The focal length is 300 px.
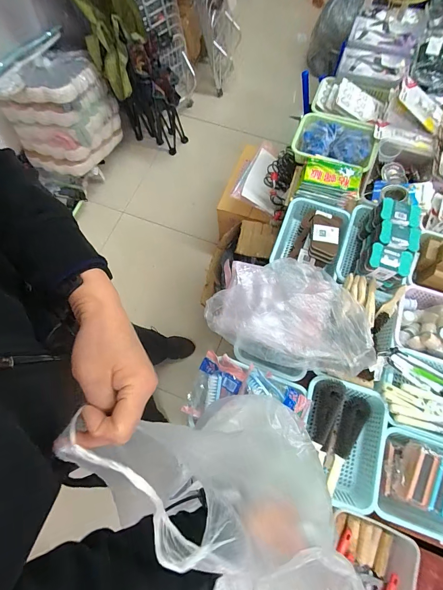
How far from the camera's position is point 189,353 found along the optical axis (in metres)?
1.452

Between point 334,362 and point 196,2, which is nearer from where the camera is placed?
point 334,362

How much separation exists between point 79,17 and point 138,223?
102.3 cm

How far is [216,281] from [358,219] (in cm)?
60.3

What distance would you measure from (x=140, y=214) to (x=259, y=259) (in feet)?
3.279

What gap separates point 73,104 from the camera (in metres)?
1.446

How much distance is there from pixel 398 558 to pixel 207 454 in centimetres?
62.9

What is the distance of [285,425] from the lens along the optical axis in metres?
0.655

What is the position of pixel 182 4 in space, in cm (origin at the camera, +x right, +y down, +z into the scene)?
(-23.1, -171.5, 179.0)

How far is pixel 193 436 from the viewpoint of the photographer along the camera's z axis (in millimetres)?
634

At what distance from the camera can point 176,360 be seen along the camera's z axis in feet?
4.714

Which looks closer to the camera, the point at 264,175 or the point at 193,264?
the point at 264,175

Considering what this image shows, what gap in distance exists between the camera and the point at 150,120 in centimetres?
196.0

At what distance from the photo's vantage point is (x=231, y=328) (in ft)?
2.956

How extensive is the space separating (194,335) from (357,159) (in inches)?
39.98

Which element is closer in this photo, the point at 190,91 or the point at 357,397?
the point at 357,397

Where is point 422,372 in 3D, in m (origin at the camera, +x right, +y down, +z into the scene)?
(0.601, 0.231, 0.908)

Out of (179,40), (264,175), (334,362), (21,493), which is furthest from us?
(179,40)

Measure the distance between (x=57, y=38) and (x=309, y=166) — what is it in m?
1.532

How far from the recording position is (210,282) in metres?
1.302

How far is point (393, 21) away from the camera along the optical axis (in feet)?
4.458

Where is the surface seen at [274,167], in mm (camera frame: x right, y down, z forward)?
(228, -549, 1308)

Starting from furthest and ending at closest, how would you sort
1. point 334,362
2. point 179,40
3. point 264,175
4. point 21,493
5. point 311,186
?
point 179,40 → point 264,175 → point 311,186 → point 334,362 → point 21,493
